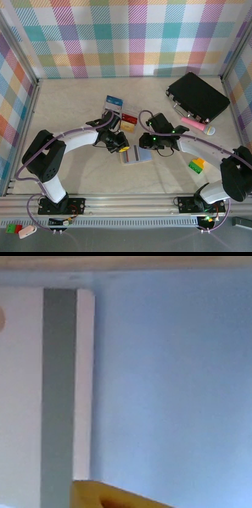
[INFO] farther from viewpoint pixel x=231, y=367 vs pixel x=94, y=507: pixel x=231, y=367
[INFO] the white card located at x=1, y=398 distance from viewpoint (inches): 7
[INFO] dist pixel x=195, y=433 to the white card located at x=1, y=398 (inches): 3
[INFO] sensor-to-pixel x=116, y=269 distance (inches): 7
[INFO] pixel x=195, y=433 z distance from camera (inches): 6
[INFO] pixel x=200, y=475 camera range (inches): 6
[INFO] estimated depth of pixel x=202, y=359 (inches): 6
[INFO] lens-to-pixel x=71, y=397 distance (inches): 7
